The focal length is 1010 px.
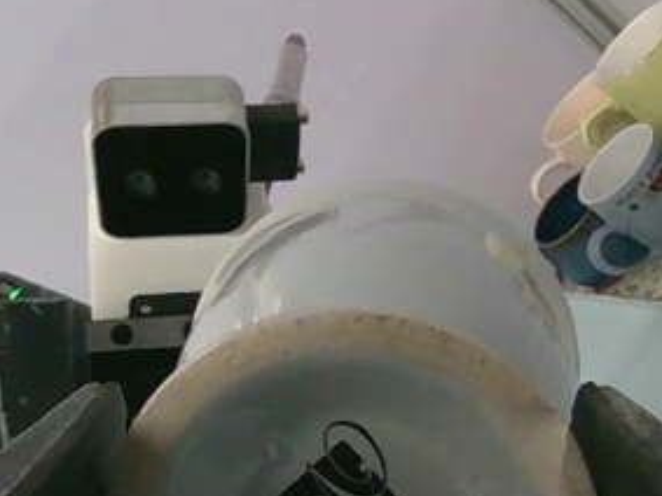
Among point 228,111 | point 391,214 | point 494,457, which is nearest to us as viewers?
point 494,457

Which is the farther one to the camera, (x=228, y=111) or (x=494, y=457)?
(x=228, y=111)

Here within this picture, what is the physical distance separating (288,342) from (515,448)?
0.098 feet

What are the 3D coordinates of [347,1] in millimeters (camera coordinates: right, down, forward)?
(15, -213, 884)

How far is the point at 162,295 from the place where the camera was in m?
0.291

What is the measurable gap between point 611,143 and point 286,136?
0.490m

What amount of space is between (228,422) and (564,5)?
86.9cm

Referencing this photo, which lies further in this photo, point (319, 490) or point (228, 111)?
point (228, 111)

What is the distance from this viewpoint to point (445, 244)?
152mm

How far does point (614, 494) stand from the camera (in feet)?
0.388

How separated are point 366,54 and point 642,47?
0.256 meters

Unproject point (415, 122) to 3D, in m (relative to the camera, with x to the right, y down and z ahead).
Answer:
(0.076, -0.111, 0.906)

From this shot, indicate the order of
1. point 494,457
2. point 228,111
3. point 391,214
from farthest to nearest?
point 228,111 > point 391,214 > point 494,457

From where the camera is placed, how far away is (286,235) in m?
0.156

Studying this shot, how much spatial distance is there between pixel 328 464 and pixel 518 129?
0.839 metres

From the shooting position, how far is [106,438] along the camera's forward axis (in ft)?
0.410

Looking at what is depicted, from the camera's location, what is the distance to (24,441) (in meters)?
0.119

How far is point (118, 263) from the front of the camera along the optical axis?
29.6 cm

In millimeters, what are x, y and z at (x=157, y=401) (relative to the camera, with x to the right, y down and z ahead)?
(-21, 19, 123)

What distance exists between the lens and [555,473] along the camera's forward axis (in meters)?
0.118

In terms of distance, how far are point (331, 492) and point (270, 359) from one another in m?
0.019

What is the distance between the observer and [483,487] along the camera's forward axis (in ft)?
0.398
